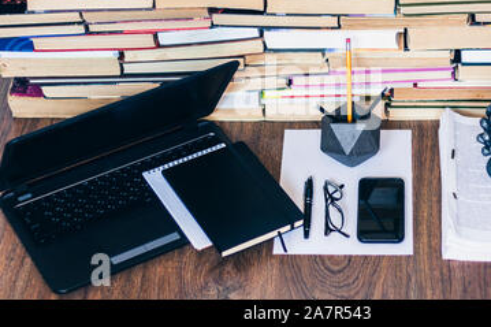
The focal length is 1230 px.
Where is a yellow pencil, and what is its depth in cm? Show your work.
Position in the image: (349, 82)
Endpoints: (348, 38), (349, 122)
Apparent size = sqrt((349 - 348)^2 + (122 - 38)^2) = 84 px
Physical size ≈ 13.0 cm
Distance = focal length * physical size / apparent size = 1230 * 13.0 / 84 = 190.4 cm
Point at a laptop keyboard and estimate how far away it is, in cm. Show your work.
Position in the image: (100, 196)
Endpoints: (29, 226), (218, 138)
Apparent size = sqrt((218 - 29)^2 + (226 - 138)^2) = 208 px
Physical size ≈ 32.2 cm
Distance = focal length * physical size / apparent size = 1230 * 32.2 / 208 = 190.4 cm
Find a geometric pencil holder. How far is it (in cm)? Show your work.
Position in the image: (350, 136)
Endpoints: (320, 138), (379, 132)
Apparent size = sqrt((379 - 320)^2 + (138 - 132)^2) = 59 px
Physical size ≈ 9.3 cm
Distance = focal length * physical size / apparent size = 1230 * 9.3 / 59 = 193.9 cm
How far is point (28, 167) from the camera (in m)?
1.854
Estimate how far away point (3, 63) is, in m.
1.991
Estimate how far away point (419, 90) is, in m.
1.998
